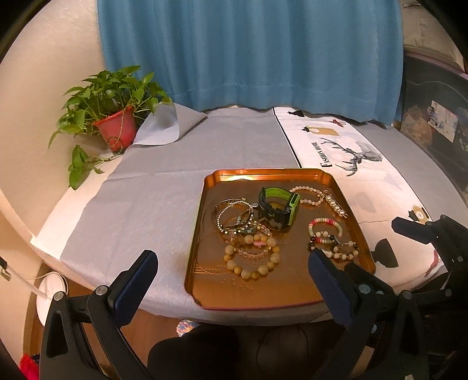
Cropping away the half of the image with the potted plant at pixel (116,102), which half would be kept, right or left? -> right
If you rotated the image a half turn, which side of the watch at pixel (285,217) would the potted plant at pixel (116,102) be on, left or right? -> right
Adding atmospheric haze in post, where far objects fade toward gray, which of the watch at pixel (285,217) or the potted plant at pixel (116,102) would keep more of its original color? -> the watch
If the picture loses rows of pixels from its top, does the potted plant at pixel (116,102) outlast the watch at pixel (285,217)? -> no
